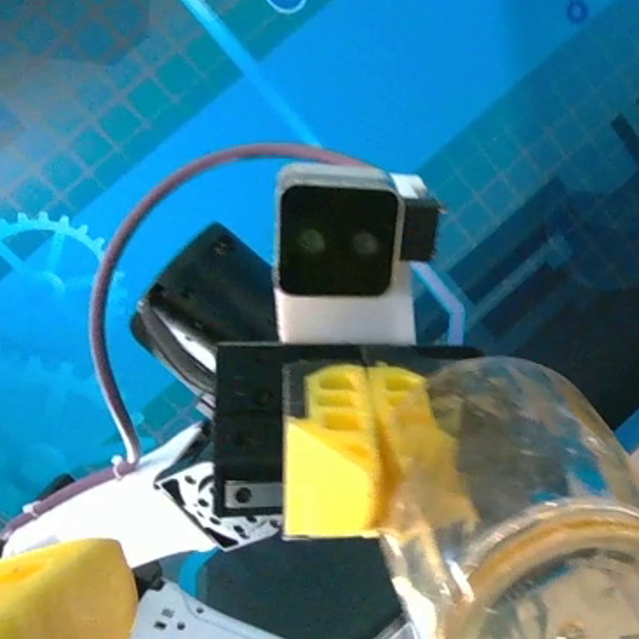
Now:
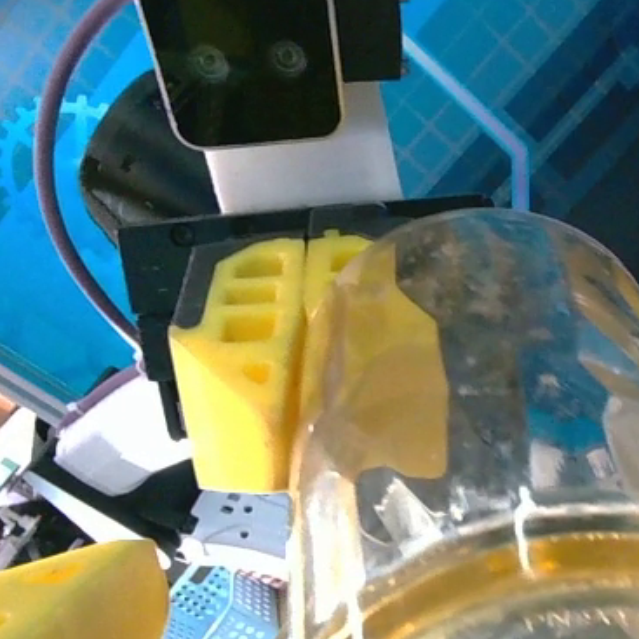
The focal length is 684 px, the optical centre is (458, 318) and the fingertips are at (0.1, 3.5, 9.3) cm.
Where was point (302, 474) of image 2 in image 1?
[411, 508]
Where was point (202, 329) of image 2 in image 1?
[311, 420]
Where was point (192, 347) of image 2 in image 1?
[309, 430]
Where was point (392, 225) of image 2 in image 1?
[434, 363]
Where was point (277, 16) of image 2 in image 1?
[364, 217]
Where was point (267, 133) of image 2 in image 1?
[336, 289]
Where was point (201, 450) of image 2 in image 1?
[296, 505]
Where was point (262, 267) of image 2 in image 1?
[338, 382]
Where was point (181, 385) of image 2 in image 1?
[291, 458]
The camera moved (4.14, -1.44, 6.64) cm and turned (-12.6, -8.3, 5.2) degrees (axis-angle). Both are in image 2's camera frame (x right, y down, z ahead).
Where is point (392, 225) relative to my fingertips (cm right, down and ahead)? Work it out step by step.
Match in image 1: (434, 363)
Lens distortion: small
Corrected for the turn = (434, 363) rotated by (12.6, 8.3, -5.2) degrees = (531, 209)
Parallax in x = 531 - 392 = 139 px
Pixels from centre = 531 - 458 = 73 px
Depth = (focal length · move right - pixels from centre · move ahead) / parallax = (684 · 4.14 - 73 · 6.64) / 139 = (2831.76 - 484.72) / 139 = 2347.04 / 139 = 16.9 cm
Right of the camera = (x - centre x) · depth / focal length = (392 - 458) · 16.9 / 684 = -1.6 cm
Down from the camera = (y - centre y) · depth / focal length = (225 - 318) · 16.9 / 684 = -2.3 cm
Offset = (right, down, depth) - fingertips = (-1.6, -2.3, 16.9) - (0.1, 3.5, 9.3) = (-1.7, -5.8, 7.6) cm
Between the fingers? no
